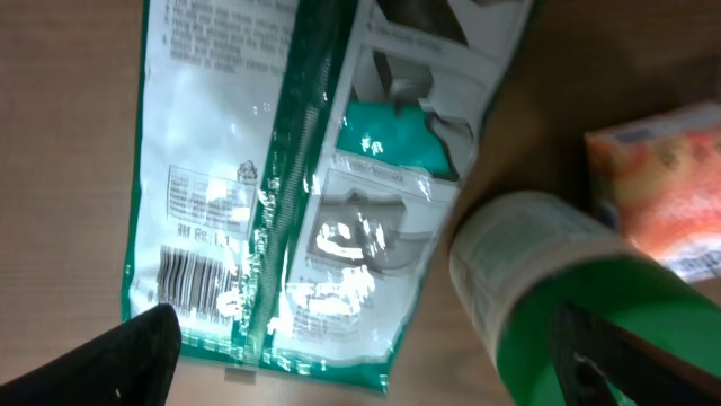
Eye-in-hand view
is the camera less than 60 mm away from point [214, 108]
Format: JSON

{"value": false}

is the camera less than 300 mm away from point [257, 333]
Format: JSON

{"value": true}

is the camera less than 500 mm away from point [279, 331]
Format: JSON

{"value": true}

